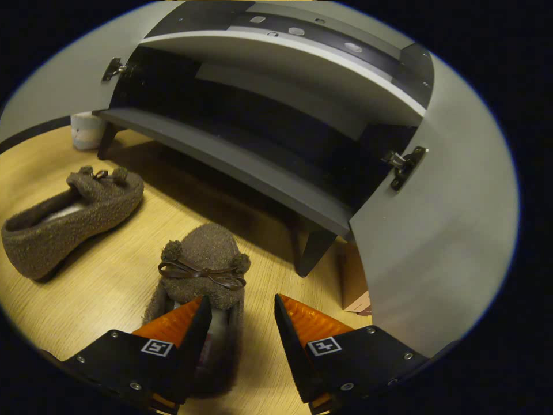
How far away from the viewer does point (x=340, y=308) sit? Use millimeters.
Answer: 234 millimetres.
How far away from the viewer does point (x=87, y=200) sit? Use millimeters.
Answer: 102 millimetres.
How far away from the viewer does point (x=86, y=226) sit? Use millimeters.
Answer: 100 millimetres.
